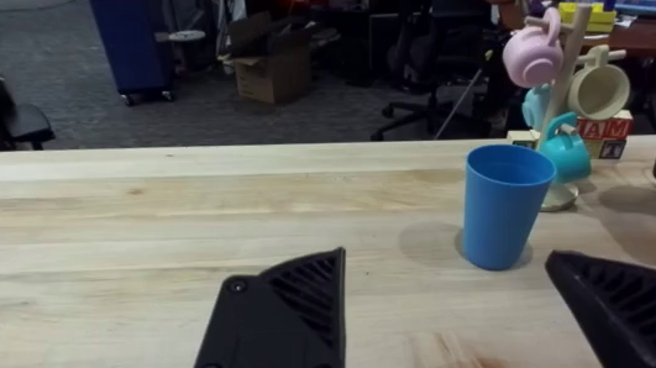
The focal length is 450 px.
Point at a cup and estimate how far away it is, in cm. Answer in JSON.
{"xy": [503, 206], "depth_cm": 38.2}
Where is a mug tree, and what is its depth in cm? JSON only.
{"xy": [562, 105], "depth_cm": 48.1}
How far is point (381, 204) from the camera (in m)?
0.492
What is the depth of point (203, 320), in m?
0.370
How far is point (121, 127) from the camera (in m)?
2.450
